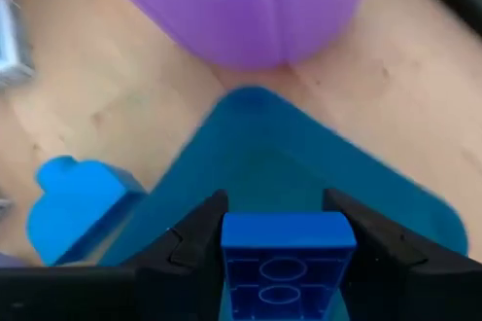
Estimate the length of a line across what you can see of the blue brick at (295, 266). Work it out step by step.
Physical size ≈ 2.9 cm
Edge pixels: (225, 266), (346, 266)
Size in pixels = 346 - 225 = 121 px
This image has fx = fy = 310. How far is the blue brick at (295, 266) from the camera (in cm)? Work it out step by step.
Depth = focal length × physical size / size in pixels = 310 × 2.9 / 121 = 7.4 cm
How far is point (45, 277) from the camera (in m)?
0.03
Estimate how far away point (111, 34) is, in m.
0.25
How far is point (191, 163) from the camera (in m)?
0.18
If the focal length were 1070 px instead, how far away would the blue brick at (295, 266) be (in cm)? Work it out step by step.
Depth = focal length × physical size / size in pixels = 1070 × 2.9 / 121 = 25.6 cm
